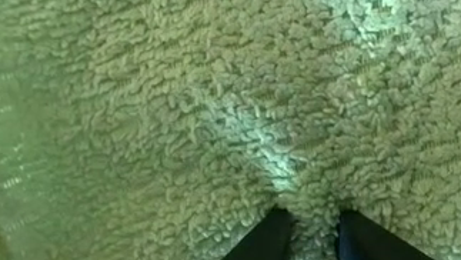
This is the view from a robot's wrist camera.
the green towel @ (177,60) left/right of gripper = left
